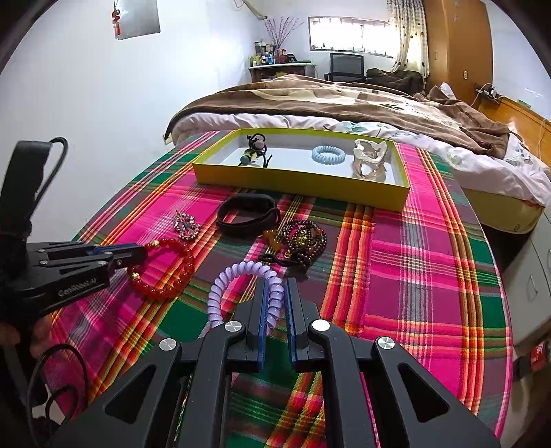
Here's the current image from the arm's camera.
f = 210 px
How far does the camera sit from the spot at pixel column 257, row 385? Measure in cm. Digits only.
11.0
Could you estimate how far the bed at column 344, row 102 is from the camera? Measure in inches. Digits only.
32.9
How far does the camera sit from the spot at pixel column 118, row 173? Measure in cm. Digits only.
112.2
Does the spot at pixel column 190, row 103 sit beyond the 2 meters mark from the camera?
no
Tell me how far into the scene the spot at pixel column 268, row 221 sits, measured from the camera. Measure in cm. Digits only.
20.3
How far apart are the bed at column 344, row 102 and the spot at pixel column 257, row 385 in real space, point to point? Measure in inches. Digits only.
42.3
